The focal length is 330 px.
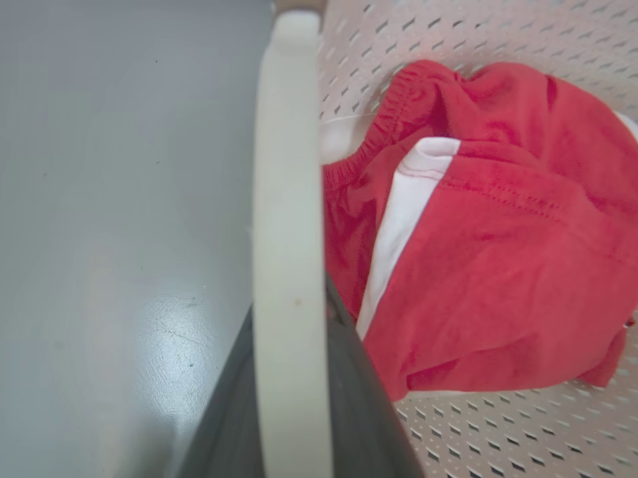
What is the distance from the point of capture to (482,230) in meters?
0.133

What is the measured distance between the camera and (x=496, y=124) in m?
0.144

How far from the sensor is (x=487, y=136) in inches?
5.60

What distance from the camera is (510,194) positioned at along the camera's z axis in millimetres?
134

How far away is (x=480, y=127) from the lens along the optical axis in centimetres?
14.2
